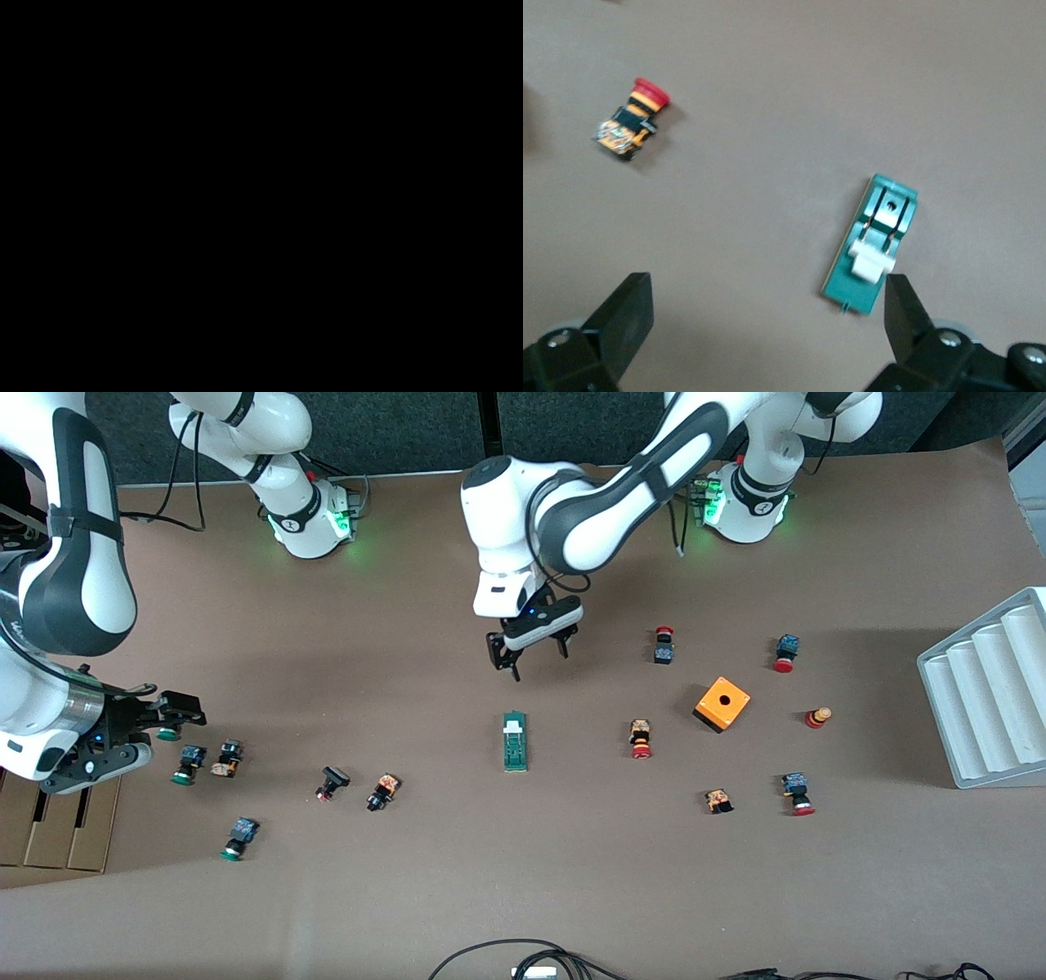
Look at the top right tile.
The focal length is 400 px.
Measure the width of the load switch at 872,242 from the image. Reply in plain English.
I'd estimate 5.0 centimeters.
How far away does the load switch at 872,242 sit from the point where this was shot? Reply in plain English.
Approximately 34.2 centimeters.
